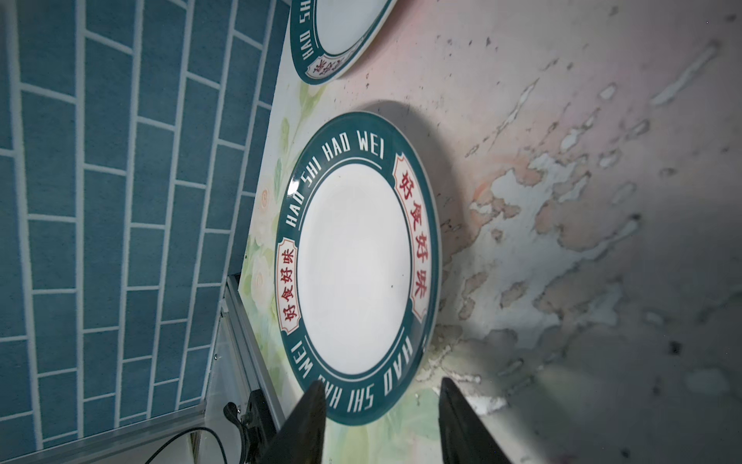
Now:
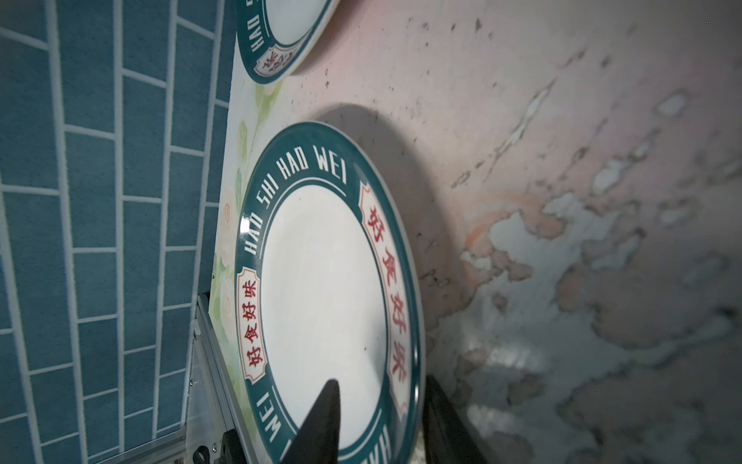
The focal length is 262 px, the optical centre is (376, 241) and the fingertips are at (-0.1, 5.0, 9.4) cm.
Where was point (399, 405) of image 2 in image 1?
[419, 313]
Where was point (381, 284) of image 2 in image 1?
[408, 231]
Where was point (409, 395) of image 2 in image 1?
[428, 302]
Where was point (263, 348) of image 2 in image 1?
[298, 306]
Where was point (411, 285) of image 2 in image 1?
[434, 224]
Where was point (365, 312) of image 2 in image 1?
[392, 257]
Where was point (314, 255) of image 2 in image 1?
[350, 221]
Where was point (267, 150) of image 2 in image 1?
[315, 137]
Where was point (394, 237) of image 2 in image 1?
[422, 190]
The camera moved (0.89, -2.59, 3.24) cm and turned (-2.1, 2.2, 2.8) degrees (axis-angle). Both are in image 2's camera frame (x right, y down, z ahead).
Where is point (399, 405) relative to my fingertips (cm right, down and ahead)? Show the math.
Match in image 1: (419, 313)
Lens distortion: small
Corrected for the turn = (419, 313) rotated by (2.1, -2.2, -2.8) degrees = (412, 300)
Shift in y = 300 - 405 = -105 px
Pixels from centre = 300 - 241 = 59 px
Depth = (focal length * move down - pixels from centre * move ahead) / shift = (262 * (-2.59) - 59 * 3.24) / (-105) = (-678.58 - 191.16) / (-105) = -869.74 / (-105) = 8.3 cm
Right of the camera ~ 0.7 cm
Down from the camera ~ 4.8 cm
Offset = (right, down, depth) - fingertips = (0.7, 4.8, 8.3) - (-0.1, 5.0, 9.4) = (0.8, -0.2, -1.1) cm
Would closing now pinch that exact spot? yes
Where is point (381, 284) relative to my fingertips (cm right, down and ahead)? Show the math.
Match in image 1: (408, 231)
Lens distortion: small
Corrected for the turn = (408, 231) rotated by (2.1, -2.2, -2.8) degrees = (397, 220)
Shift in y = 220 - 284 = -64 px
Pixels from centre = 220 - 241 = -21 px
Depth = (focal length * move down - pixels from centre * move ahead) / shift = (262 * (-2.59) - (-21) * 3.24) / (-64) = (-678.58 - (-68.04)) / (-64) = -610.54 / (-64) = 9.5 cm
Right of the camera = (x - centre x) * depth / focal length = (381 - 376) * 9.5 / 262 = 0.2 cm
Down from the camera = (y - centre y) * depth / focal length = (284 - 241) * 9.5 / 262 = 1.6 cm
Offset = (right, down, depth) - fingertips = (0.2, 1.6, 9.5) - (-0.1, 5.0, 9.4) = (0.3, -3.4, 0.1) cm
Would closing now pinch that exact spot? no
